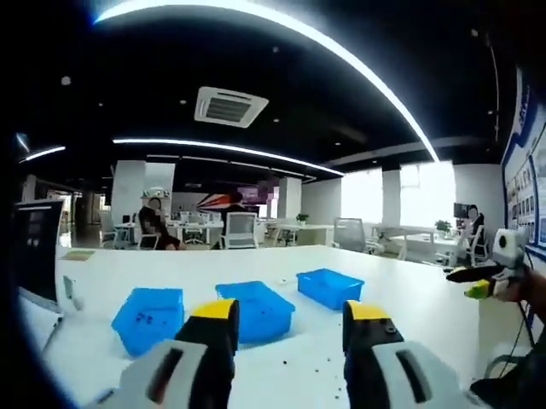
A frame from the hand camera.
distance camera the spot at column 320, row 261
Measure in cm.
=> 86.9 cm.
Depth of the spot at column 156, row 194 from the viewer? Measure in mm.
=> 3018 mm.
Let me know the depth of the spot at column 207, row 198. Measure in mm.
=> 4804 mm.
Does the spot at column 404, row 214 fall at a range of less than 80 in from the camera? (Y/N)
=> N.
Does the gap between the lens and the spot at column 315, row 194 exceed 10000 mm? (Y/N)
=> N.
